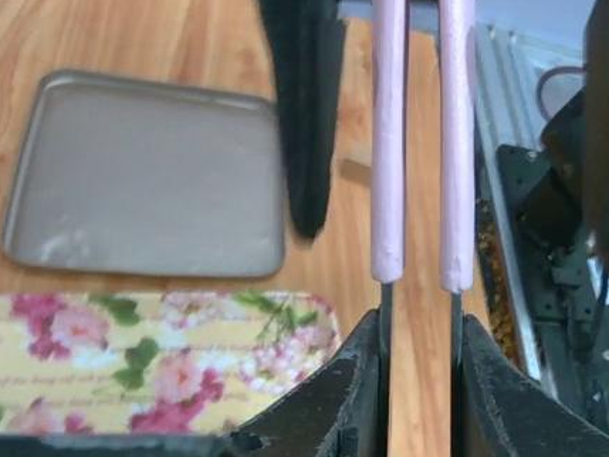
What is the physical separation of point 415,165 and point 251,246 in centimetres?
18.4

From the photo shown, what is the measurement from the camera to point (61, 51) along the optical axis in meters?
0.560

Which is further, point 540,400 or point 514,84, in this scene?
point 514,84

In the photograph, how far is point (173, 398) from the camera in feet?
1.311

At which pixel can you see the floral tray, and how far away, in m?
[70,356], 0.405 m

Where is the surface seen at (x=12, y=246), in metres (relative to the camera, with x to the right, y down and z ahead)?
(-0.186, 0.012, 0.443)

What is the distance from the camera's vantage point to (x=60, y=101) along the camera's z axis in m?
0.525

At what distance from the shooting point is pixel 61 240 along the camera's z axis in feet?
1.486

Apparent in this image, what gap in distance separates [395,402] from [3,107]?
366 mm

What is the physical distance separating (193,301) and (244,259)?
0.053 m

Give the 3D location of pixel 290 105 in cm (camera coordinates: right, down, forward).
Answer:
(-0.2, -2.5, 12.8)

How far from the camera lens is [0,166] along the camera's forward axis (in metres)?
0.482

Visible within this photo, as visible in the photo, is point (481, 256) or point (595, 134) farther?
point (481, 256)

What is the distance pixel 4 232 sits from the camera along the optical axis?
1.468ft

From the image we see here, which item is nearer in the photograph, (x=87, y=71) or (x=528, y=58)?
(x=87, y=71)

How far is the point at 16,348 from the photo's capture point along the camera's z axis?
1.322 feet

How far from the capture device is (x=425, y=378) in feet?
1.454

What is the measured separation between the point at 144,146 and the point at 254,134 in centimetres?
9.0
